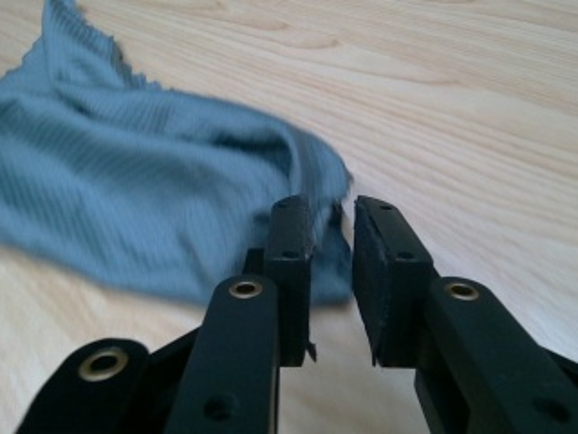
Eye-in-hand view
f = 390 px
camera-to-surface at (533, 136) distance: 15.7 centimetres
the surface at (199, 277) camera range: 13.5 centimetres
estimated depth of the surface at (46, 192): 17.1 centimetres
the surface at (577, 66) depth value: 17.3 centimetres
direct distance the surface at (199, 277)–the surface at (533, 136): 14.3 centimetres
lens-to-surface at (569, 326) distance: 12.0 centimetres
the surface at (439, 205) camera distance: 14.8 centimetres
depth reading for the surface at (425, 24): 20.1 centimetres
